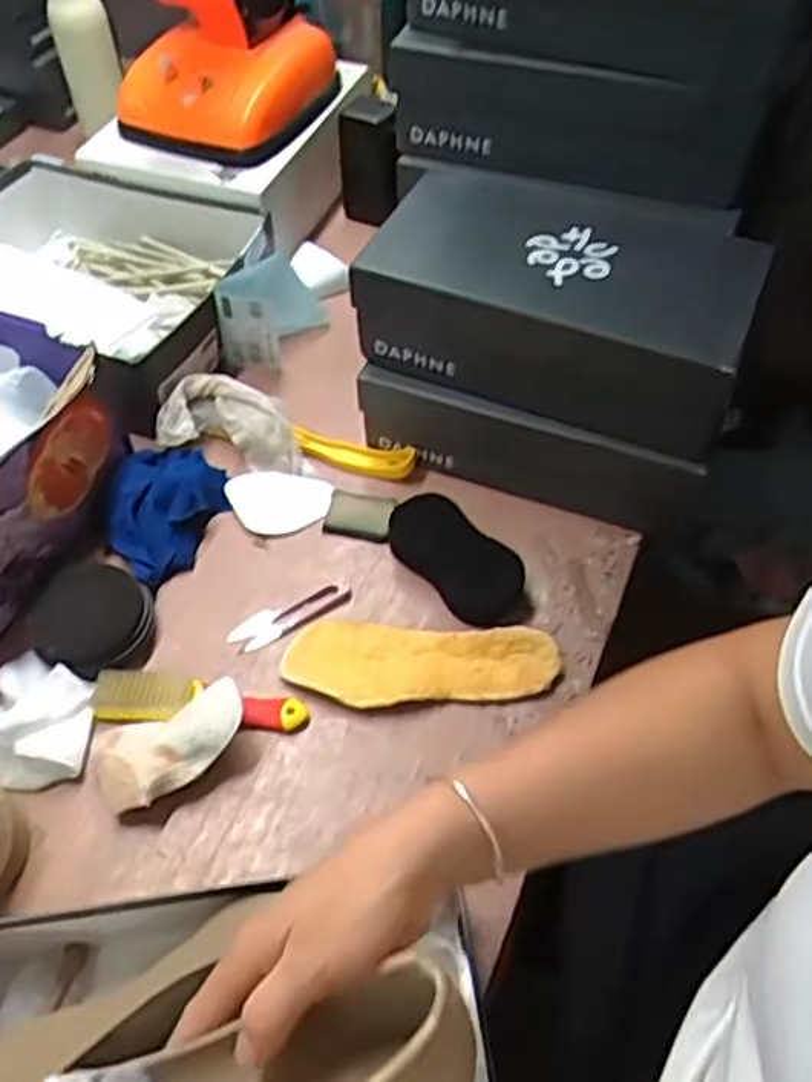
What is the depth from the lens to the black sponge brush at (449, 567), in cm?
70.7
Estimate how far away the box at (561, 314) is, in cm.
71.0
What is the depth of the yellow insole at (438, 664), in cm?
65.8
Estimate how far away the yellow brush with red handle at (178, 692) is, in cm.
64.2
